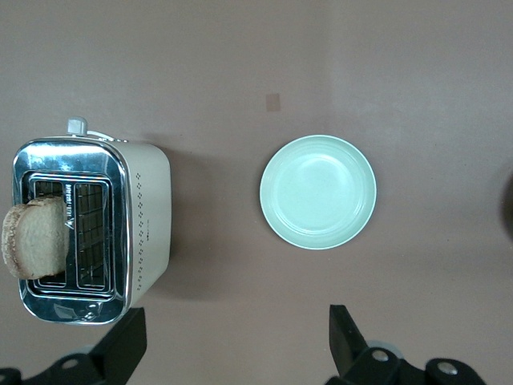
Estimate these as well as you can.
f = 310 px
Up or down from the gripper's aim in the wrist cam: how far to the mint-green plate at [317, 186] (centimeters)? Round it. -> up: 5
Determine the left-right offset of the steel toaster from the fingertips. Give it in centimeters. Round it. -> left: 17
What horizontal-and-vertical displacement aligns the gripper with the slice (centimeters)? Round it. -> left: 26; up: 0
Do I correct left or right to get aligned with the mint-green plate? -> right
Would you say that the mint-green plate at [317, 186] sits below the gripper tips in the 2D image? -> no
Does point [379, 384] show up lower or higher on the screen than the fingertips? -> lower
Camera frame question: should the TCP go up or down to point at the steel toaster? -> up
